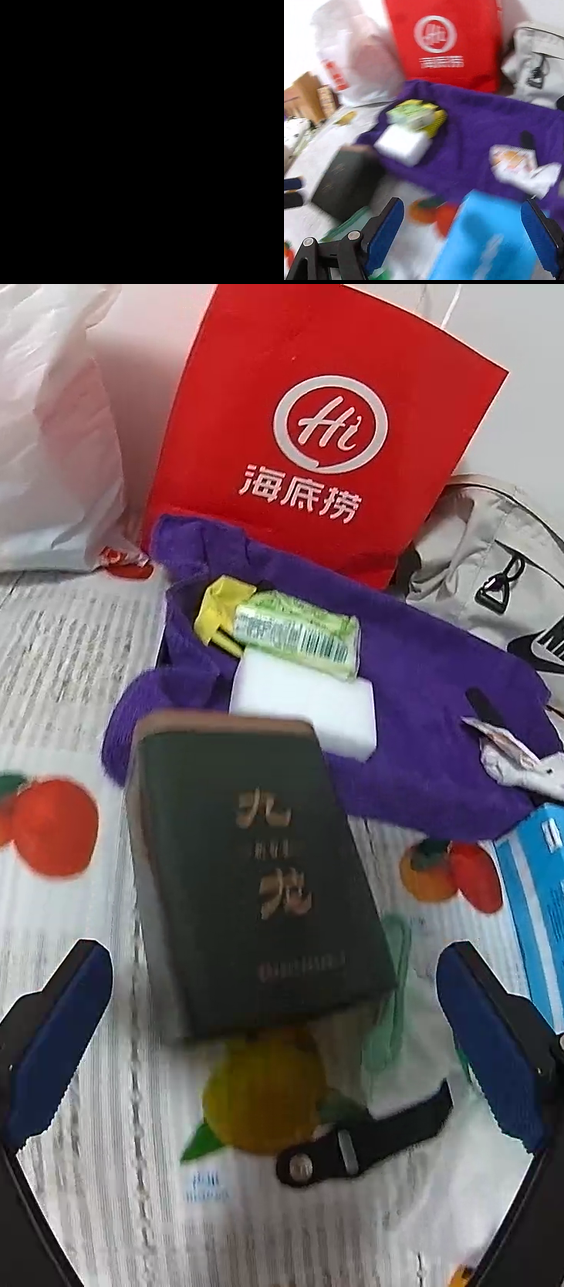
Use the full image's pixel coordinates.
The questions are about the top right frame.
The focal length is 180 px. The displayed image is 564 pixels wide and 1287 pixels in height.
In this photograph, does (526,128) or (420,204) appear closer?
(420,204)

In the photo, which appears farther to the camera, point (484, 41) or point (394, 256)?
point (484, 41)

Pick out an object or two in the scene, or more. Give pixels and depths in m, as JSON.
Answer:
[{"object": "blue tissue pack", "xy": [481, 261], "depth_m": 0.115}, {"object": "sponge", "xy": [401, 142], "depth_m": 0.282}, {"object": "purple towel", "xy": [487, 131], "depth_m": 0.294}]

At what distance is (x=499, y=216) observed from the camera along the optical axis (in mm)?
138

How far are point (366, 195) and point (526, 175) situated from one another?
231 millimetres

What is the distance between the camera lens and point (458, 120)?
32.9 cm

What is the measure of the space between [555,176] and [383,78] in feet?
1.403

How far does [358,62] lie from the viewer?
1.240ft

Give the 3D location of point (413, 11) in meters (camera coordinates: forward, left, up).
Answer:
(0.293, 0.039, 0.266)

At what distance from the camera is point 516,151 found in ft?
0.756

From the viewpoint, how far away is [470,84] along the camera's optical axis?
1.178 feet

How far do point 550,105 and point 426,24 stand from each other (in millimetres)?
288

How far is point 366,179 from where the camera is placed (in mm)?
250

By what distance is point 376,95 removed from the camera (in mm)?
447

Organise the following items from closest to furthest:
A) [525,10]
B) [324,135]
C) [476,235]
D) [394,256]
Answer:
1. [476,235]
2. [394,256]
3. [525,10]
4. [324,135]

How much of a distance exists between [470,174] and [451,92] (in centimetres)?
19.5

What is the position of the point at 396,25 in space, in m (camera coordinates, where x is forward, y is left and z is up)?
(0.336, 0.076, 0.258)

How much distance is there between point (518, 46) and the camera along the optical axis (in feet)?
0.847
